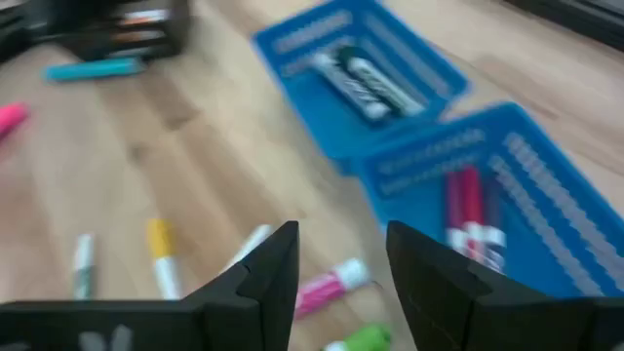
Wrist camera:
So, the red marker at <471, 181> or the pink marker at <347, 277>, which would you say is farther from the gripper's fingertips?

red marker

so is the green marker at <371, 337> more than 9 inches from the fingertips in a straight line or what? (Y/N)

N

